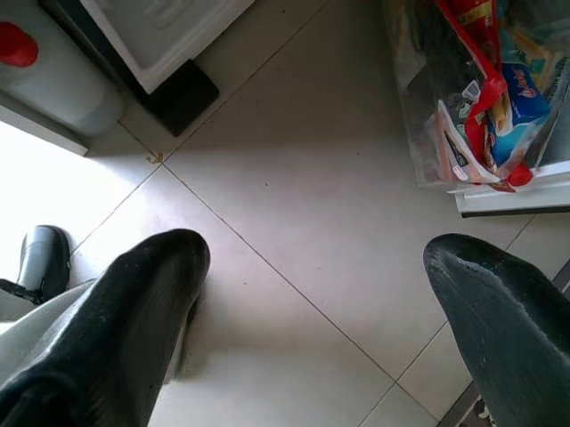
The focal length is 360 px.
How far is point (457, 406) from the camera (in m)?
0.649
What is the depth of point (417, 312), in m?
0.657
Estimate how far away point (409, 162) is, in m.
0.657
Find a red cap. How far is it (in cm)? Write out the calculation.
Position in the image: (19, 48)
Edge pixels: (19, 28), (19, 66)
Span in pixels = 66 − 28 = 38 px
Actual span ≈ 3.9 cm
Depth = focal length × actual span ÷ span in pixels = 360 × 3.9 ÷ 38 = 36.9 cm
